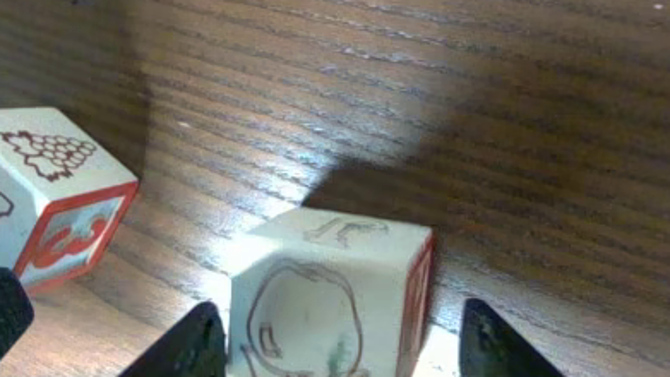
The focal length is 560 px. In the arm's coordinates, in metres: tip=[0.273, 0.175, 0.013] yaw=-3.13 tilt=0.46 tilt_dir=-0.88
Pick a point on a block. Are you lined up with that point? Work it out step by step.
Block: pixel (23, 191)
Where the gripper would land: (331, 350)
Gap right in the picture ≈ -0.062 m
Gap up in the picture ≈ 0.024 m
Picture right, in the arm's axes = (cos(yaw), sin(yaw)) = (cos(-3.13), sin(-3.13)) = (-1.000, -0.012)
Picture up, in the arm's axes = (-sin(yaw), cos(yaw)) = (0.012, -1.000)
Move = gap right × picture right + gap up × picture up = -0.062 × (-1.000, -0.012) + 0.024 × (0.012, -1.000) = (0.062, -0.023) m
Goal = tip + move = (0.273, 0.175) + (0.062, -0.023) = (0.335, 0.152) m
Length of the move = √(0.062² + (-0.023)²) = 0.066 m
Lined up (within 0.02 m)? 0.066 ≥ 0.02, so no
